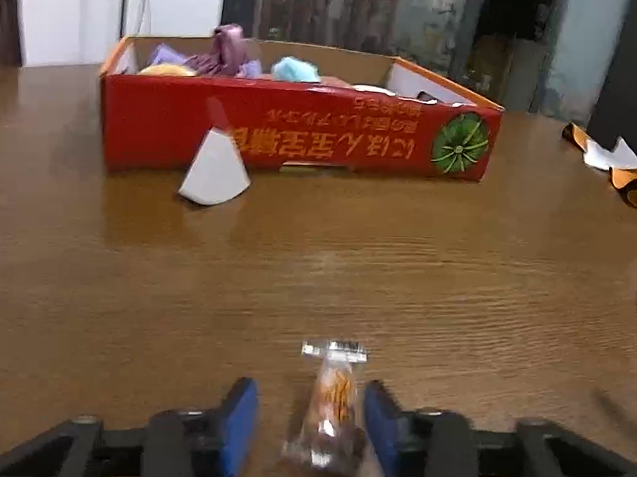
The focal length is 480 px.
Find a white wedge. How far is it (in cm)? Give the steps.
Location: (215, 165)
Opposite edges: (204, 206), (235, 144)
Size in pixels = √((235 − 204)² + (206 − 144)²) = 69 px
Physical size ≈ 4.3 cm
Depth = focal length × physical size / size in pixels = 480 × 4.3 / 69 = 29.9 cm
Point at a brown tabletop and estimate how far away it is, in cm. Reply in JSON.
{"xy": [59, 283], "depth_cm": 20.7}
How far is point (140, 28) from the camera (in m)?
1.633
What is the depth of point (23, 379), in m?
0.157
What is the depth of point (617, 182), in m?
0.519
